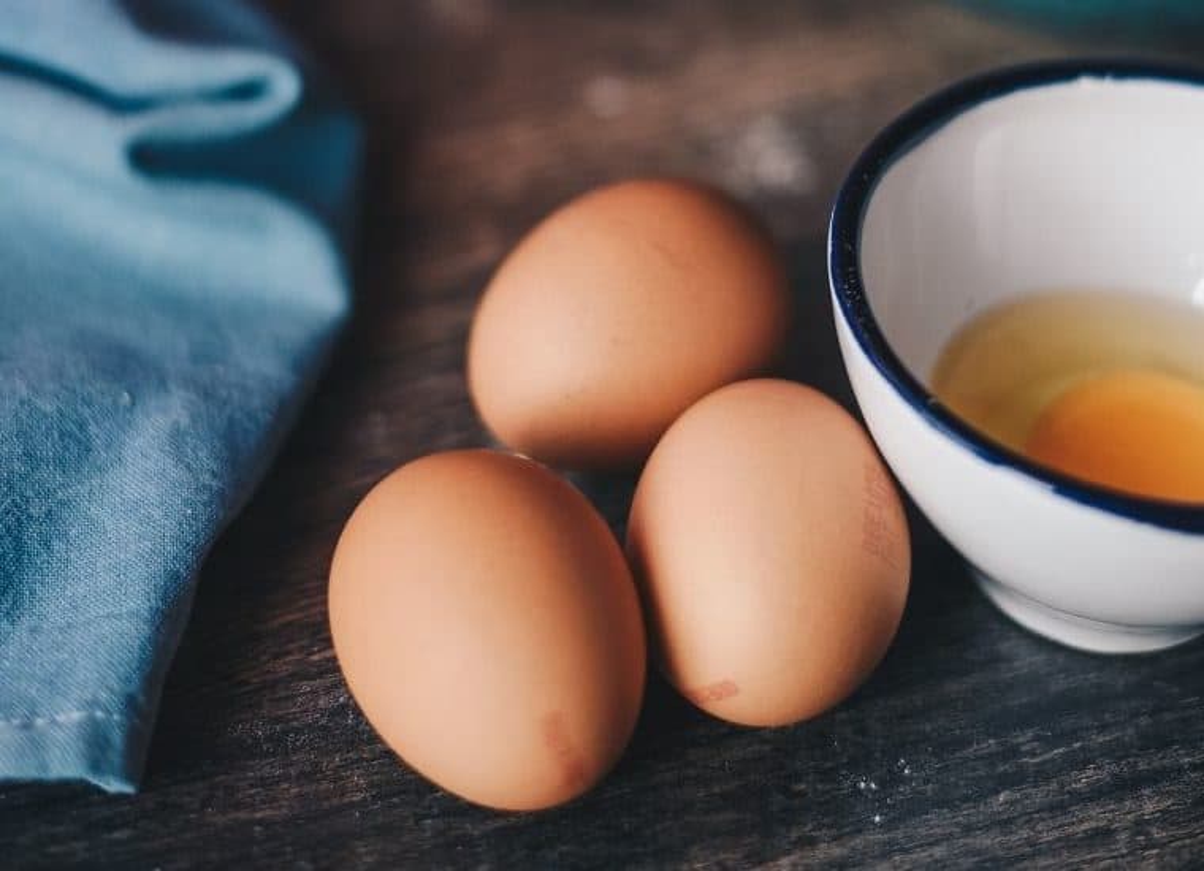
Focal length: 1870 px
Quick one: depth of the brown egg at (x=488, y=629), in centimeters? Somewhere near 27.4 centimeters.
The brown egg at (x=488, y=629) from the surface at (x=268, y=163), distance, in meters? It comes to 0.156 meters.
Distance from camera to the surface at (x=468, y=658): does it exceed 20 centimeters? Yes.
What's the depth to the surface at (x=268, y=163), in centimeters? I'd estimate 39.3 centimeters.
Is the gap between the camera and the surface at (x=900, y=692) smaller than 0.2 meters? No.
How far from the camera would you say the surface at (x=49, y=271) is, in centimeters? Around 37.1 centimeters.
